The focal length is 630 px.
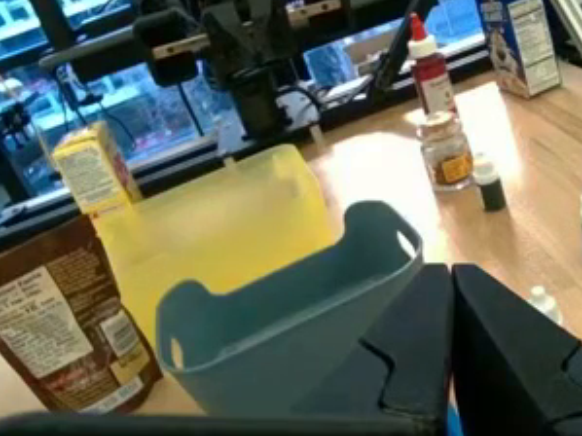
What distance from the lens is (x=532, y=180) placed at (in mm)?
479

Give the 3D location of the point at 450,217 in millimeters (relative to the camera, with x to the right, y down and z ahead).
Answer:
(124, -1, 478)

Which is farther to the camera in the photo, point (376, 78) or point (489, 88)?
point (376, 78)

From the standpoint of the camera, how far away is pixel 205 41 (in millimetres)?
571

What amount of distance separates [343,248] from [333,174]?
22.3 cm

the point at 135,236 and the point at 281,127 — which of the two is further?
the point at 281,127

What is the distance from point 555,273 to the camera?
1.220ft

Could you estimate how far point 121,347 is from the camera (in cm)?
41.6

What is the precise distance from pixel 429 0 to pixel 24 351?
550mm

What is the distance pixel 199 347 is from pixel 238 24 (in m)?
0.278

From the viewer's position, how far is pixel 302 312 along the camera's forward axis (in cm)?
43.3

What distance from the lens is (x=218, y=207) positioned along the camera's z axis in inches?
22.36

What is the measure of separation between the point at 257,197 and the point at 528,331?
498 millimetres

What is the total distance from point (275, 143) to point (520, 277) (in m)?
0.419

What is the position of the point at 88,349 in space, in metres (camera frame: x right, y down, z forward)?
(-0.120, 0.079, 0.408)

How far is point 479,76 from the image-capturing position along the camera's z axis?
741 millimetres

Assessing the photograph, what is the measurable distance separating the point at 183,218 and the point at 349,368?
0.508 m

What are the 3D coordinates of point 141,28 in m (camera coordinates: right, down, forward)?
(-0.126, -0.163, 0.554)

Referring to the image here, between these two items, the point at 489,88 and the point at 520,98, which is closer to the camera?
the point at 520,98

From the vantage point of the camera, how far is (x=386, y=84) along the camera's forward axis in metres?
0.752

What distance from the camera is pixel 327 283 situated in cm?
43.1

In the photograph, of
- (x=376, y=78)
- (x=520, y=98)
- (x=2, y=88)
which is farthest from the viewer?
(x=2, y=88)

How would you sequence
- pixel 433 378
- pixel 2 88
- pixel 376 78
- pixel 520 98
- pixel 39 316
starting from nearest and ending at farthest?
pixel 433 378 < pixel 39 316 < pixel 520 98 < pixel 376 78 < pixel 2 88
